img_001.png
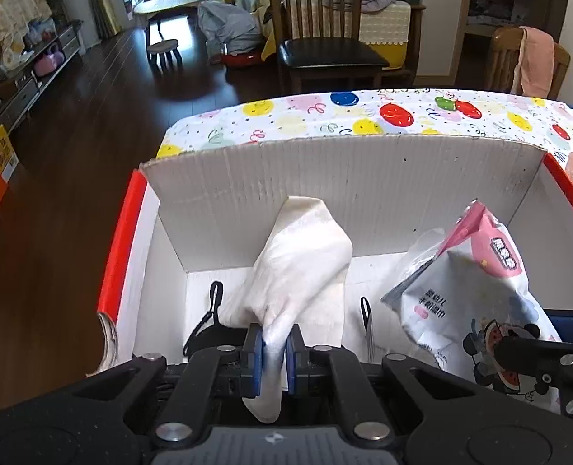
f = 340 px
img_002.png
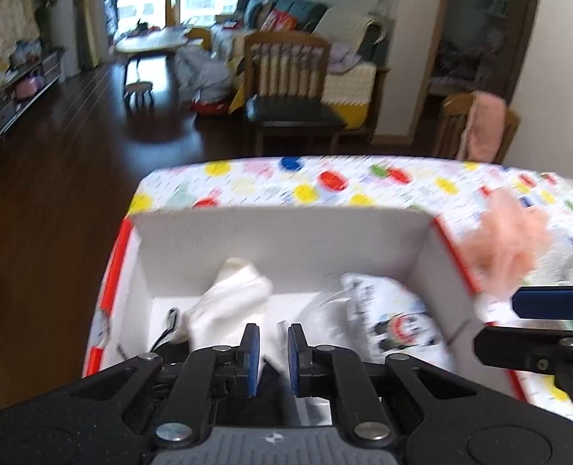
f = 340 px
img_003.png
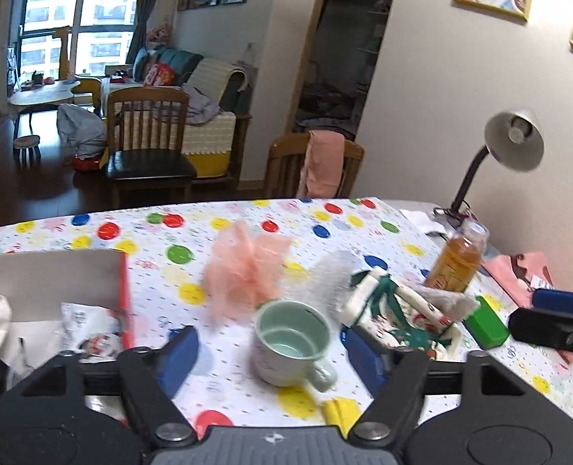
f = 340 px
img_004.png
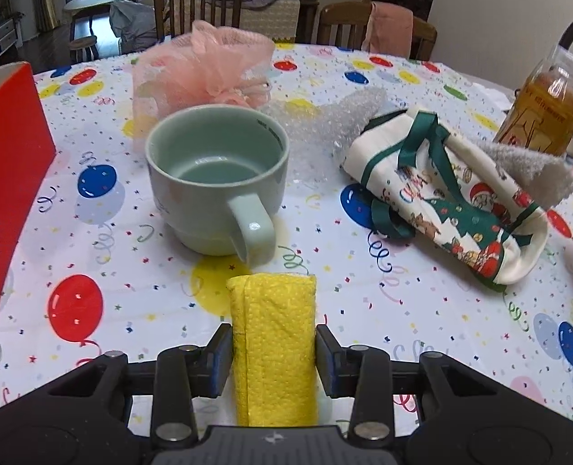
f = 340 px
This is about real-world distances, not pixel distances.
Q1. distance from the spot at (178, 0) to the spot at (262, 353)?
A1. The distance from the spot at (178, 0) to the spot at (262, 353) is 1807 millimetres.

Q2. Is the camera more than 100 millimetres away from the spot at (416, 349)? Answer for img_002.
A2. yes

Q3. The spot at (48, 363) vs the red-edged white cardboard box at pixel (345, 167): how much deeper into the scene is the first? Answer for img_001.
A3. The front-to-back separation from the red-edged white cardboard box at pixel (345, 167) back to the spot at (48, 363) is 698 millimetres.

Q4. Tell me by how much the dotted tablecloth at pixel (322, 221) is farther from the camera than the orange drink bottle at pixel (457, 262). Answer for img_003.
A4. How much farther the dotted tablecloth at pixel (322, 221) is than the orange drink bottle at pixel (457, 262) from the camera: 274 millimetres.

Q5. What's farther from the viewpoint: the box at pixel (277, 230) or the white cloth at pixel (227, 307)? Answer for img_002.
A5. Of the box at pixel (277, 230) and the white cloth at pixel (227, 307), the one with the larger depth is the box.

